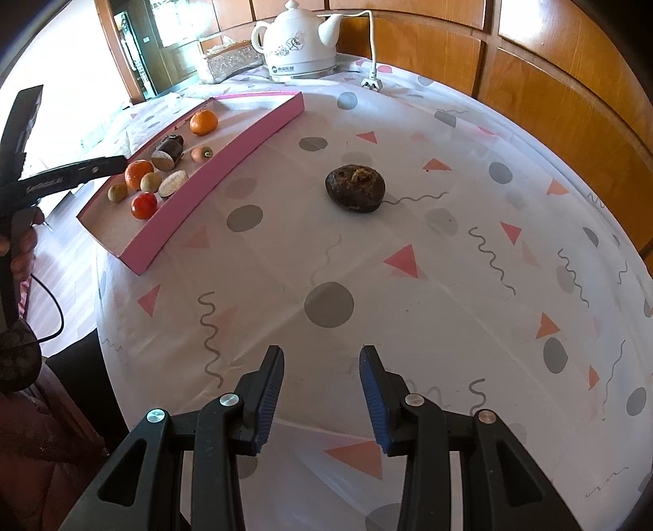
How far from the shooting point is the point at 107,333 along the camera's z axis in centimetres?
15.8

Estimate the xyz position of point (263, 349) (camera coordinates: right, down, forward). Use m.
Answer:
(-0.035, 0.039, 0.148)

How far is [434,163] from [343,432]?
25.8 centimetres

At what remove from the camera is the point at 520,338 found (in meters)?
0.139

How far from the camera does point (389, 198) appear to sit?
203mm

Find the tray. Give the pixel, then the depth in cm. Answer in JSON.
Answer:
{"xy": [229, 163], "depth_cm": 21.9}

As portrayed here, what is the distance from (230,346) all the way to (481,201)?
0.253 meters

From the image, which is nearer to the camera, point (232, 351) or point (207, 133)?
point (232, 351)

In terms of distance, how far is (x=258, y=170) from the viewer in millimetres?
226

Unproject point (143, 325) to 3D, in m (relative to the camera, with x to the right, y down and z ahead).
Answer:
(-0.137, 0.032, 0.158)

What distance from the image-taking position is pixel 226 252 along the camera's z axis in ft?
0.599

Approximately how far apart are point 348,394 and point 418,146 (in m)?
0.263

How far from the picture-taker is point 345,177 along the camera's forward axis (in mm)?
184

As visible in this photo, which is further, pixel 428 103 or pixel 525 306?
pixel 428 103

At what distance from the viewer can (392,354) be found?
14.4 centimetres

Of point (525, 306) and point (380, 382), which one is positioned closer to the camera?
point (380, 382)

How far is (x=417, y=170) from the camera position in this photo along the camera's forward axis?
0.724 ft

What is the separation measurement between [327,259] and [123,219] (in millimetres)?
244
